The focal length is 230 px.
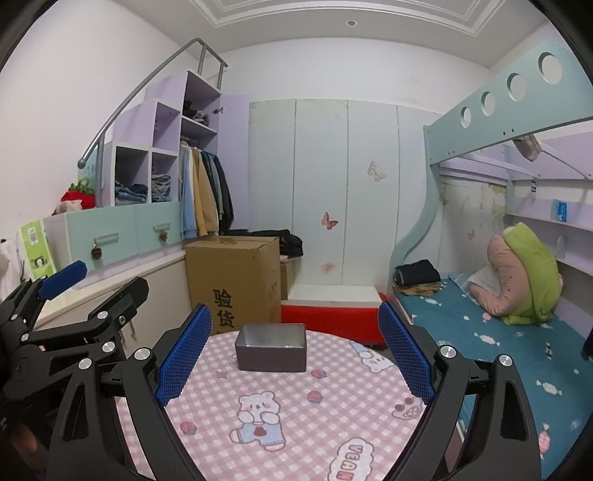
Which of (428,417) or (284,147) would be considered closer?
(428,417)

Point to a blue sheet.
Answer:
(500, 333)

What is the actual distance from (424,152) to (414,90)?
56.9 cm

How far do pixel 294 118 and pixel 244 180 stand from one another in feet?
2.050

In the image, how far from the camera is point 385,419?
10.99 inches

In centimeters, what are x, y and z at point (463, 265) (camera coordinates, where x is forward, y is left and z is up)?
(154.4, -144.2, -15.8)

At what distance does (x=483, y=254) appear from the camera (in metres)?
1.484

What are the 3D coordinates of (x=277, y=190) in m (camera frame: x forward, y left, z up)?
(1.717, 0.113, 0.426)

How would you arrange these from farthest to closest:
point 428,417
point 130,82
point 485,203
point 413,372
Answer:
point 485,203 → point 130,82 → point 413,372 → point 428,417

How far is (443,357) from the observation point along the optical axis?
64 millimetres

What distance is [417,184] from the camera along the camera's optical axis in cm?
152.0

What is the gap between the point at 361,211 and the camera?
64.71 inches

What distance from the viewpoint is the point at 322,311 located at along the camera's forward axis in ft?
4.759

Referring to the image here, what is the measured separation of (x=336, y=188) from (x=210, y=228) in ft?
3.068

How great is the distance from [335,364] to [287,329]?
0.137 m

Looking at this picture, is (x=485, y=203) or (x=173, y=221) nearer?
(x=173, y=221)

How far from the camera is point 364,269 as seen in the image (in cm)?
172.4

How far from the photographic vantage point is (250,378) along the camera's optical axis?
404 mm
